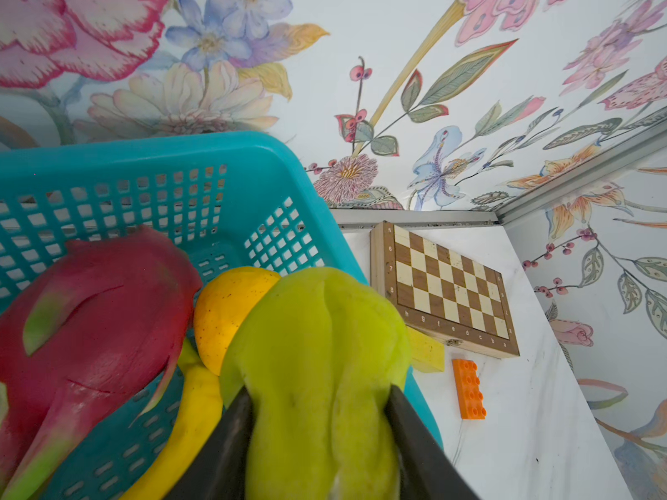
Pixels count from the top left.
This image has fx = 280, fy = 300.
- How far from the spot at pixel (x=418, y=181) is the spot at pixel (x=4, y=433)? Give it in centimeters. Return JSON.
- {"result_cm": 46.1}
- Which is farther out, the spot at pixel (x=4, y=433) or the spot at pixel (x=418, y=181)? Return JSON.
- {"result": "spot at pixel (x=418, y=181)"}
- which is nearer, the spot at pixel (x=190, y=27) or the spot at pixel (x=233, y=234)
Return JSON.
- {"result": "spot at pixel (x=190, y=27)"}
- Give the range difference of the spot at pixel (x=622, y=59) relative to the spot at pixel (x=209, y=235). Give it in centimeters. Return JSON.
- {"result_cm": 5.7}
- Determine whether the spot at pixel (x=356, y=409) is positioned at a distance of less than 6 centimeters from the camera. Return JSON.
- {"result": false}
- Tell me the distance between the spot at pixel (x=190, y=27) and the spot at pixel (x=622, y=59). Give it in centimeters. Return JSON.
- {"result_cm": 42.5}
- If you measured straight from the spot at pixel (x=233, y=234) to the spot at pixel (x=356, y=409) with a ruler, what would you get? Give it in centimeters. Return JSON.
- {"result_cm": 22.1}
